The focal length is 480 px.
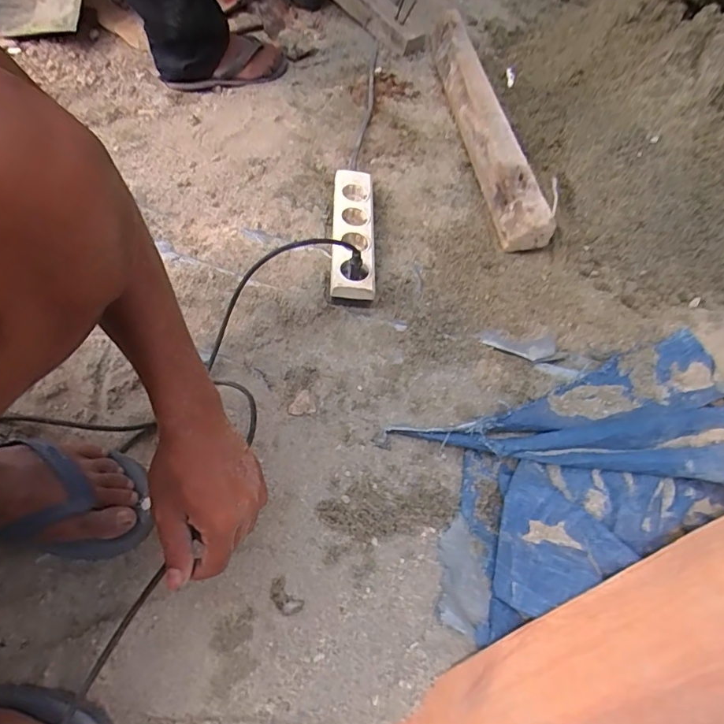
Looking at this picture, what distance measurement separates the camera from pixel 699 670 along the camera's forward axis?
43.8 centimetres

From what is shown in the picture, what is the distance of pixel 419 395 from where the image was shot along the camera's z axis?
1.963 feet

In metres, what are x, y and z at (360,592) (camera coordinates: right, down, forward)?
(-0.001, 0.230, 0.475)

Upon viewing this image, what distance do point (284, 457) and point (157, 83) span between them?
77.4 cm

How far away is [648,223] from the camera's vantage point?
2.346 feet

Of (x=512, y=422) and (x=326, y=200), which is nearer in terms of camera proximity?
(x=512, y=422)

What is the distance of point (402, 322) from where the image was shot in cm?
64.3

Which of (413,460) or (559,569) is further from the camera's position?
(413,460)

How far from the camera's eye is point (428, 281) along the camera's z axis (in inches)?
27.37

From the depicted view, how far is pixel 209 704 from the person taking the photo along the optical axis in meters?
0.422

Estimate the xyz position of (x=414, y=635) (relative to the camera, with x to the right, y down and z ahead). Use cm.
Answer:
(5.1, 26.1, 45.3)

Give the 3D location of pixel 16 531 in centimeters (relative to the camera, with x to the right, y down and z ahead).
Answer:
(-31.7, 15.6, 44.5)

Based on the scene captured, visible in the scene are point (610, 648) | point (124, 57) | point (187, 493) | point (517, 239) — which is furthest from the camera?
point (124, 57)

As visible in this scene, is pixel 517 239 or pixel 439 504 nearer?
pixel 439 504

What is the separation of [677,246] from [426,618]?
0.639 m

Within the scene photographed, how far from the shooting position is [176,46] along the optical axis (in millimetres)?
836

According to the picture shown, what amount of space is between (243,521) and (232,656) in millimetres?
158

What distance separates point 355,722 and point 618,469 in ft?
1.280

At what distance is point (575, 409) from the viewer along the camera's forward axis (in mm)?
607

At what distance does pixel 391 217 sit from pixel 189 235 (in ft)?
1.011

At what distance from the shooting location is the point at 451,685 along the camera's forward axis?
43.2 centimetres

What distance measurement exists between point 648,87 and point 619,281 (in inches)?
11.91

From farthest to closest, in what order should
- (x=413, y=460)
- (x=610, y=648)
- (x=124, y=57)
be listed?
(x=124, y=57), (x=413, y=460), (x=610, y=648)
